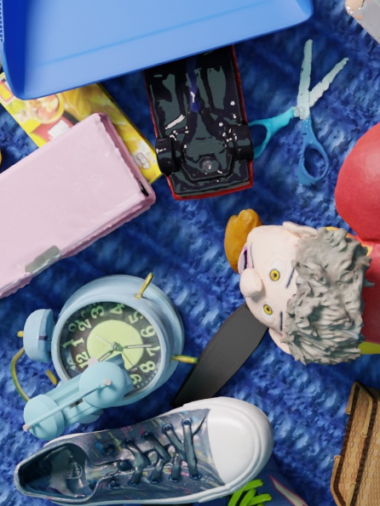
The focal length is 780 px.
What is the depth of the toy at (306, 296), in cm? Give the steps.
Endpoints: (296, 223), (296, 360)
Actual span ~ 11.5 cm
Span in the image = 360 - 223 = 137 px
Depth = focal length * actual span / span in the image = 780 * 11.5 / 137 = 65.5 cm
